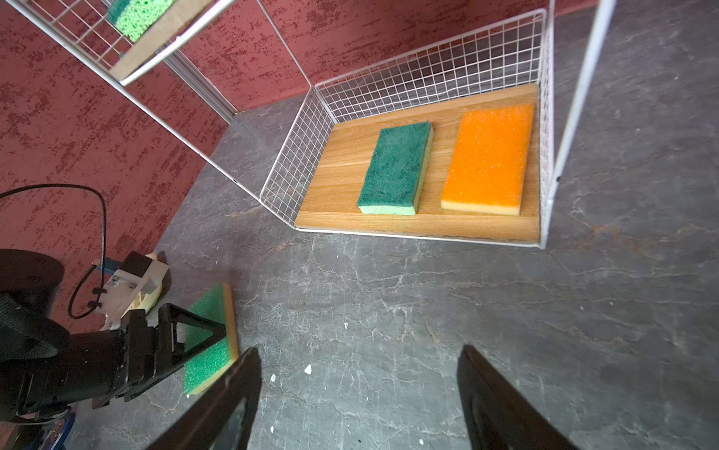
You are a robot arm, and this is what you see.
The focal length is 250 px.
Question: How much farther into the scene does the surface at (381, 53) lie than the surface at (440, 316) in cm?
Answer: 24

Question: Compute the depth of the surface at (250, 305) in camera coordinates. Report lengths in cm.
Answer: 36

Question: Nearer to camera: the surface at (90, 185), or the surface at (633, 81)?
Answer: surface at (633, 81)

Question: Would you say the surface at (92, 261) lies more than 36 cm from where the camera is?
Answer: Yes

Question: How far into the scene is the surface at (503, 236), counting from the camera in cm?
Answer: 23

